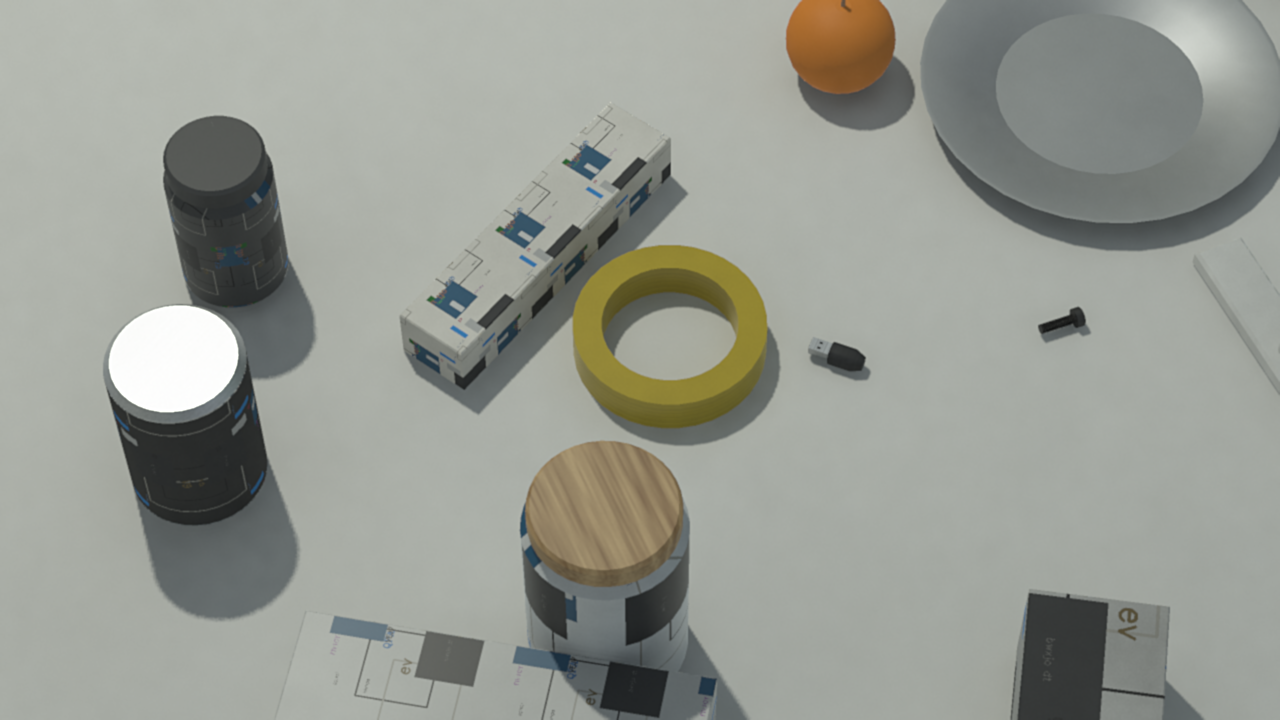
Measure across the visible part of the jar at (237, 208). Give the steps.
Real size ≈ 5.9 cm
Edge pixels: (172, 222), (278, 200)
Apparent size = √((278 − 172)² + (222 − 200)²) = 108 px
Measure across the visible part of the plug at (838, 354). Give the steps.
Real size ≈ 3.2 cm
Edge pixels: (809, 345), (863, 363)
Apparent size = √((863 − 809)² + (363 − 345)²) = 57 px
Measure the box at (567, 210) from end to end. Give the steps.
Real size ≈ 19.4 cm
Edge pixels: (422, 362), (649, 125)
Apparent size = √((649 − 422)² + (362 − 125)²) = 328 px
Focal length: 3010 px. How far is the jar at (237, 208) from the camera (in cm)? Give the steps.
Distance from the camera = focal length × real size / apparent size = 3010 × 5.9 / 108 = 164.4 cm
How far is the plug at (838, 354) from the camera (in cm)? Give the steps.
Distance from the camera = focal length × real size / apparent size = 3010 × 3.2 / 57 = 169.0 cm
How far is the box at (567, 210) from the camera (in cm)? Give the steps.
Distance from the camera = focal length × real size / apparent size = 3010 × 19.4 / 328 = 178.0 cm
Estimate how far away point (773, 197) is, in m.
1.744
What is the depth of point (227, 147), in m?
1.630
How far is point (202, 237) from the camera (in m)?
1.642
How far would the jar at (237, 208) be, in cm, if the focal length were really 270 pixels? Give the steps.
Distance from the camera = focal length × real size / apparent size = 270 × 5.9 / 108 = 14.8 cm
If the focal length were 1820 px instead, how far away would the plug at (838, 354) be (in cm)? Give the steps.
Distance from the camera = focal length × real size / apparent size = 1820 × 3.2 / 57 = 102.2 cm
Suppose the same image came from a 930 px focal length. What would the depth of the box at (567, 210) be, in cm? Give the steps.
Distance from the camera = focal length × real size / apparent size = 930 × 19.4 / 328 = 55.0 cm
